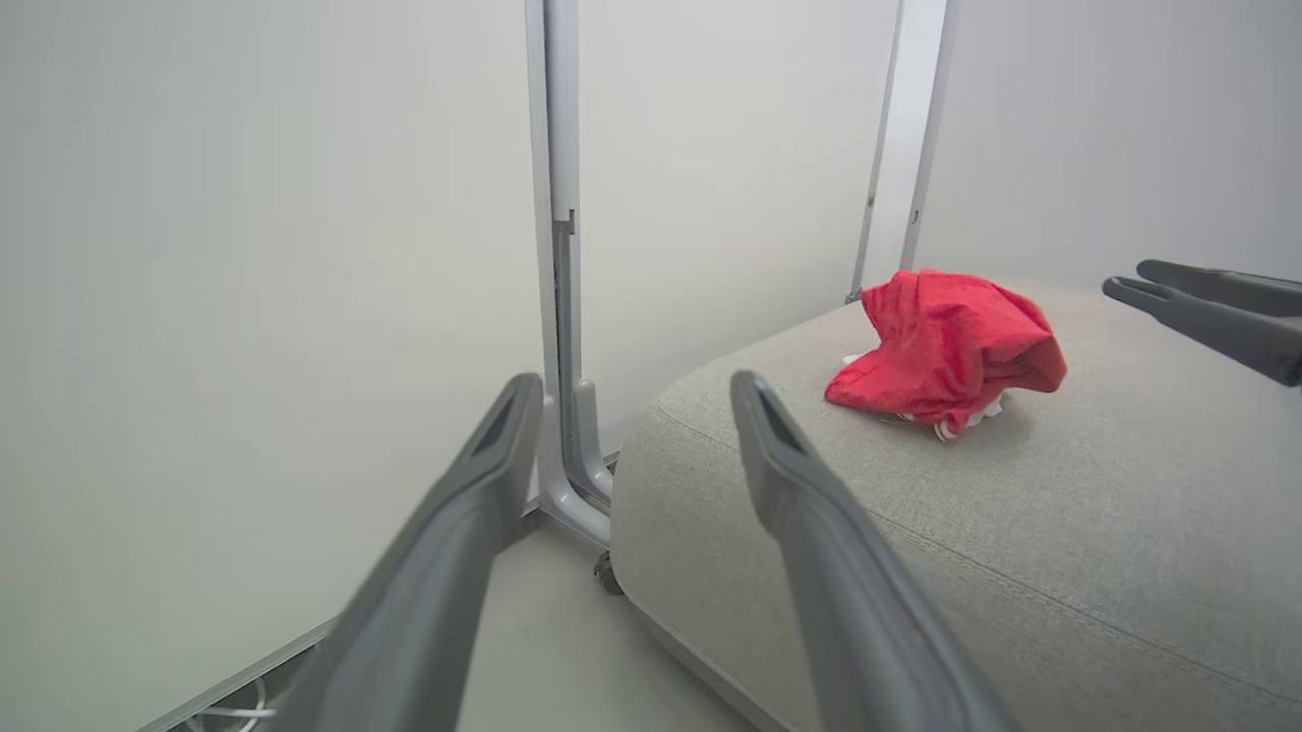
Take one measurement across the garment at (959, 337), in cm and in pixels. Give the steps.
True span: about 12.0 cm
Endpoints: (932, 424), (979, 278)
Span in pixels = sqrt((979 - 932)^2 + (424 - 278)^2) = 153 px
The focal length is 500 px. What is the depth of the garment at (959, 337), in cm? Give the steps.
Depth = focal length * true span / span in pixels = 500 * 12.0 / 153 = 39.2 cm
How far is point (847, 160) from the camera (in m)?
1.25
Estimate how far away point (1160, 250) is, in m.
1.00
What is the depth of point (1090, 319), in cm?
67.7
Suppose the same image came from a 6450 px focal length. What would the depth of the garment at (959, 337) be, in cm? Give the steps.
Depth = focal length * true span / span in pixels = 6450 * 12.0 / 153 = 505.9 cm
